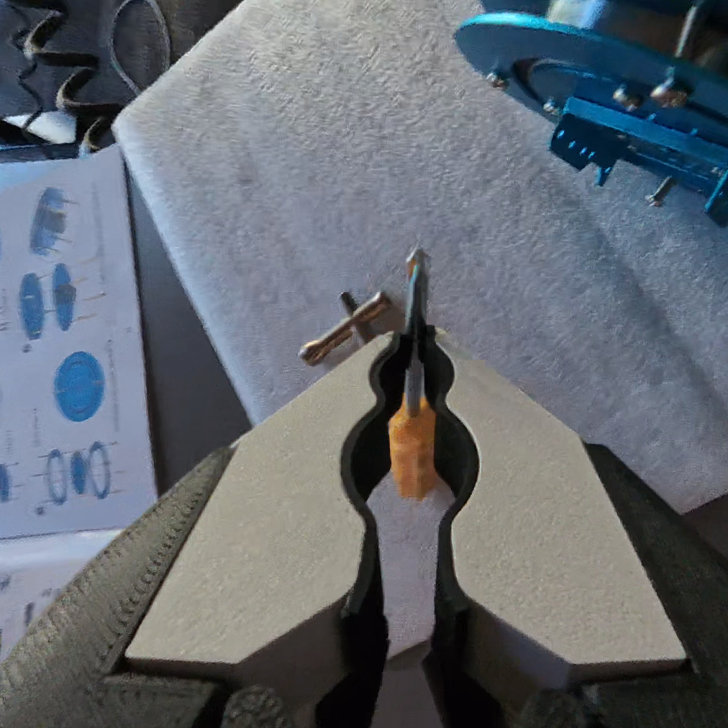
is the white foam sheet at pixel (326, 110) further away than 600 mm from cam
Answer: no
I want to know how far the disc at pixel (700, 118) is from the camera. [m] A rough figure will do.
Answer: about 0.11 m
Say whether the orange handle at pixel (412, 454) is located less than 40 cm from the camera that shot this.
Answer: yes
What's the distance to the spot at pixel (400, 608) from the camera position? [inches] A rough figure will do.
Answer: about 9 in
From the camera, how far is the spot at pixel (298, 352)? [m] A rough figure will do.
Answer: about 0.27 m
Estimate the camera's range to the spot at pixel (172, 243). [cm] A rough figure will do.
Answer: about 32 cm
